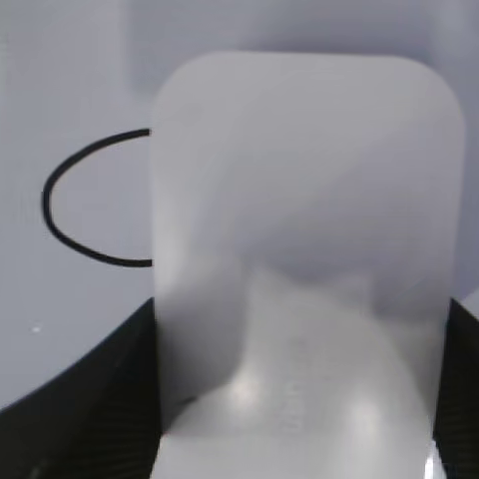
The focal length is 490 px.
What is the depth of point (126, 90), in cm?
12.2
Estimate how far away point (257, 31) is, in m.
0.116
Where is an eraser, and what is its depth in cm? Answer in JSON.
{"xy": [302, 249], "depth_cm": 10.0}
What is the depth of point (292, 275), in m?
0.101
